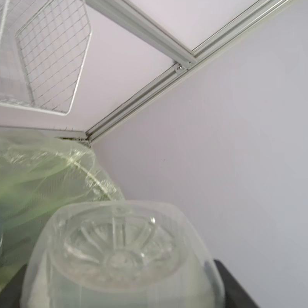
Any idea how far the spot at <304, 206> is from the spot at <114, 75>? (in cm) 50.4 centimetres
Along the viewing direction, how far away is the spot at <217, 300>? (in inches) 3.4 inches
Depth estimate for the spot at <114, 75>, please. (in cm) 62.8 centimetres
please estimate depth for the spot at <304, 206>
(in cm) 62.3 centimetres
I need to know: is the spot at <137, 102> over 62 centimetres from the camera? yes
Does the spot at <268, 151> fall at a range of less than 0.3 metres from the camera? no
